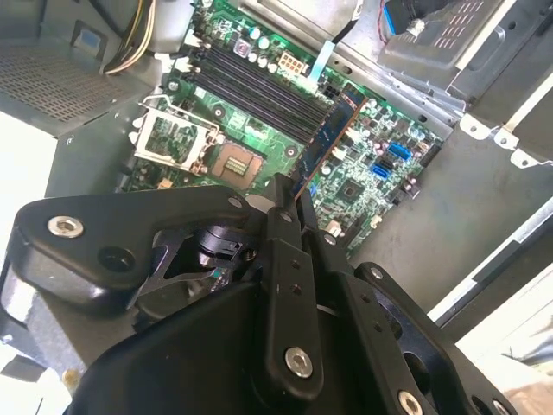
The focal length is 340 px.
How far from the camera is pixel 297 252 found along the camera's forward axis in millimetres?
100

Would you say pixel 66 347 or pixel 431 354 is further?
pixel 431 354

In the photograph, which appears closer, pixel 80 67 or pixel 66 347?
pixel 66 347

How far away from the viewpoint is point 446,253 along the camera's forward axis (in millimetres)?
259

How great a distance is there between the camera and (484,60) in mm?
290

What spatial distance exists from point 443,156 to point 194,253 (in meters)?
0.280

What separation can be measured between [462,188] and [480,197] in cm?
2.2

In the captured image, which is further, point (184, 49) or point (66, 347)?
point (184, 49)

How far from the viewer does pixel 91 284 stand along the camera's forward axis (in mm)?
64

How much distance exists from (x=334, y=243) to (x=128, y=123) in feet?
0.719

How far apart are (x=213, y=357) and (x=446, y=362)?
0.061 meters

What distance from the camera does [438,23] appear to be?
0.680 feet

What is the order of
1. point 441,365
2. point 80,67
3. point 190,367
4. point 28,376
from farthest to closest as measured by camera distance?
1. point 28,376
2. point 80,67
3. point 441,365
4. point 190,367

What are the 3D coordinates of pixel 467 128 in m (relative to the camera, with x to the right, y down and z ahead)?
(0.094, -0.038, 0.166)

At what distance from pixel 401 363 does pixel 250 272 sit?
0.047 meters

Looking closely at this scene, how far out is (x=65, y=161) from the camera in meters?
0.192

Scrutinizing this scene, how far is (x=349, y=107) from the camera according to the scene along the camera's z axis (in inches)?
5.53

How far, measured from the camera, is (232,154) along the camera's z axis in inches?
12.59

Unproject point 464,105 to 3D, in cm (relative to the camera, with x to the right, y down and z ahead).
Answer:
(9.0, -4.9, 16.1)

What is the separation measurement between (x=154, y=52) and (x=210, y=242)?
0.240m

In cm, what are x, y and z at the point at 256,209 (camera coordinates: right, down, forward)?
(-0.7, 0.1, 12.6)

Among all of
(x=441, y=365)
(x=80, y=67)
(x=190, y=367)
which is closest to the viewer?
(x=190, y=367)

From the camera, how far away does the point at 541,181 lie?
213 mm
